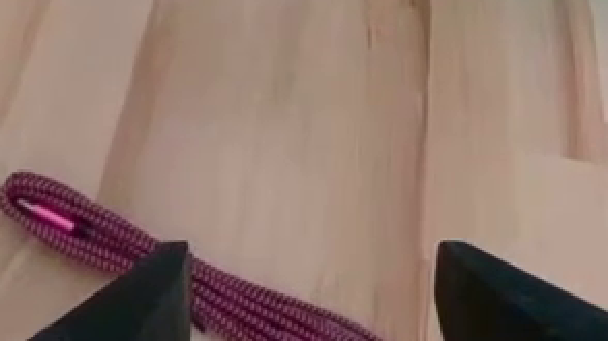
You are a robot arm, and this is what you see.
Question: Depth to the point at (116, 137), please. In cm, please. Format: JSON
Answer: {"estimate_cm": 28.4}

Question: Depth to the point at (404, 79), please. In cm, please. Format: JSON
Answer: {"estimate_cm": 33.0}

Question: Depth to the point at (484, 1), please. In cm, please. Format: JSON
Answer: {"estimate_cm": 36.3}

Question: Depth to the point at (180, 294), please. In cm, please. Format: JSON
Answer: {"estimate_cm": 8.9}

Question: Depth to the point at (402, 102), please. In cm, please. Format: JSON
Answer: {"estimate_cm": 32.3}

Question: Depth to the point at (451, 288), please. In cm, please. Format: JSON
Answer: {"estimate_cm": 10.1}

